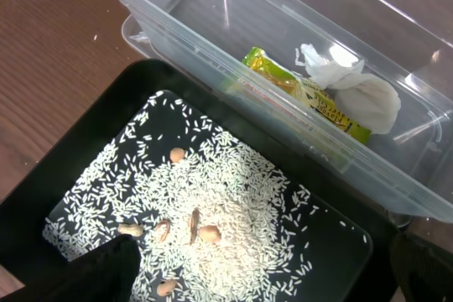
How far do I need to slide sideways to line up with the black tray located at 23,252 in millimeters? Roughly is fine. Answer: Left: 191 millimeters
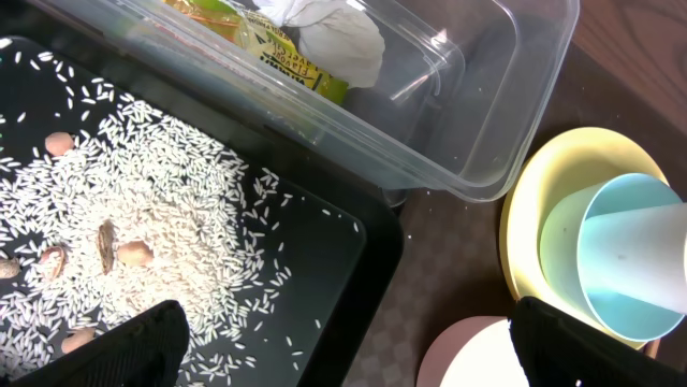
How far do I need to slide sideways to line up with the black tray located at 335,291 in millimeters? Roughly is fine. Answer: Left: 7 millimeters
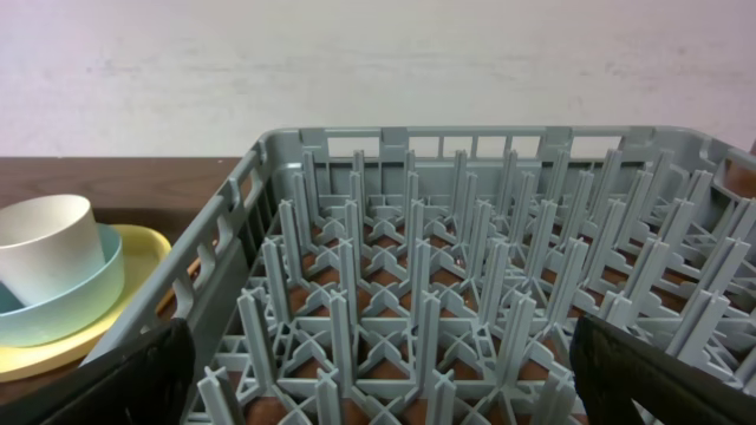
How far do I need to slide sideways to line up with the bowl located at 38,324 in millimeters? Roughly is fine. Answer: Left: 248 millimeters
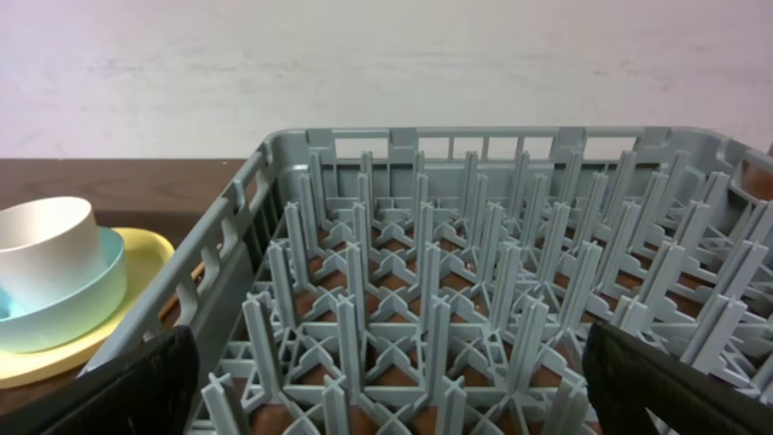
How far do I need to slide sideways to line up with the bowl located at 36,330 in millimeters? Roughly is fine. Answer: Left: 249 millimeters
